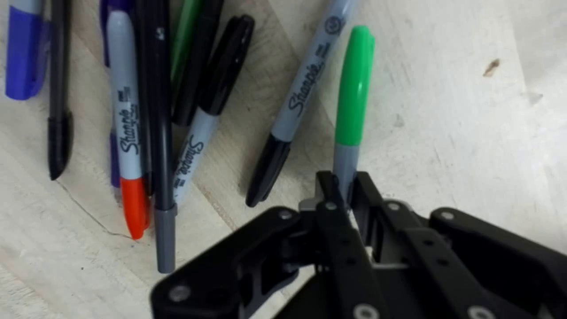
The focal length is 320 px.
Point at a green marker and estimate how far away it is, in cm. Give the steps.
Position in the image: (357, 65)
Opposite edges: (337, 113), (364, 116)
Apparent size = sqrt((364 - 337)**2 + (116 - 113)**2) = 27 px
Real size ~ 1.2 cm
Distance = focal length * real size / apparent size = 320 * 1.2 / 27 = 14.2 cm
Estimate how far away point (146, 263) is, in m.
0.241
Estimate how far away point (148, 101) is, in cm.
16.1
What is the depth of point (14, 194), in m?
0.218
